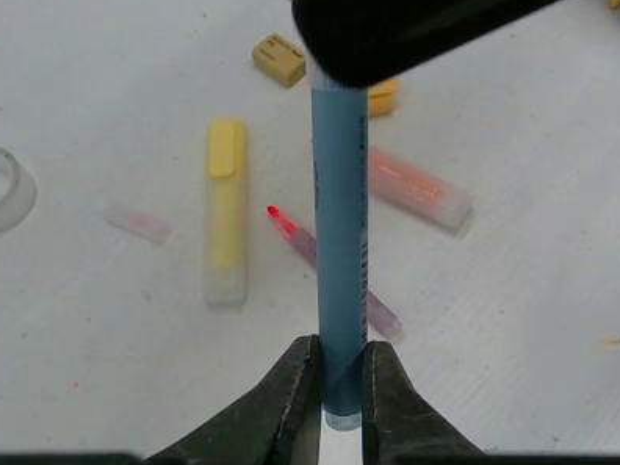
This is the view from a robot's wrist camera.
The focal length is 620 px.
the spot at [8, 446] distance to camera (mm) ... 321
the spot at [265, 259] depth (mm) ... 355
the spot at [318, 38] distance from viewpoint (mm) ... 71
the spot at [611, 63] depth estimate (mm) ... 396
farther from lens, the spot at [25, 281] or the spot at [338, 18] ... spot at [25, 281]
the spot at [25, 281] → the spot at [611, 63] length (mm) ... 387
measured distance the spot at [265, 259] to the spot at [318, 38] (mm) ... 288
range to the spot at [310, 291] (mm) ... 343
